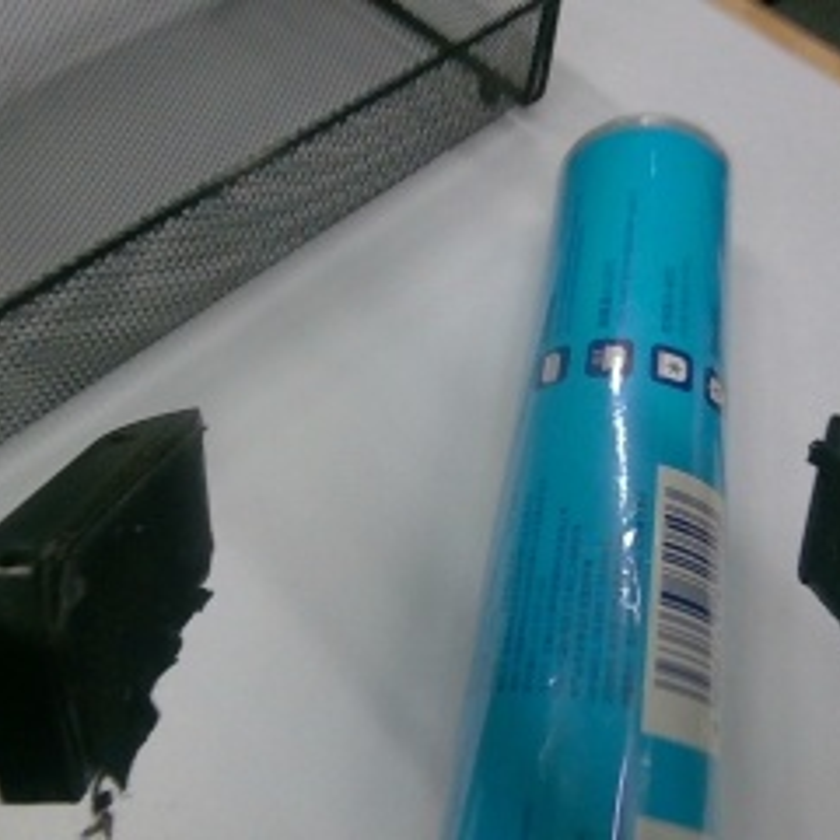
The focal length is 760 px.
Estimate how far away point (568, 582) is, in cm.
17.0
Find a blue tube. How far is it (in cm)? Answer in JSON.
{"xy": [628, 509], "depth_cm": 17.5}
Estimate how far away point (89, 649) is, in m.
0.068
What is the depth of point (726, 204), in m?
0.229
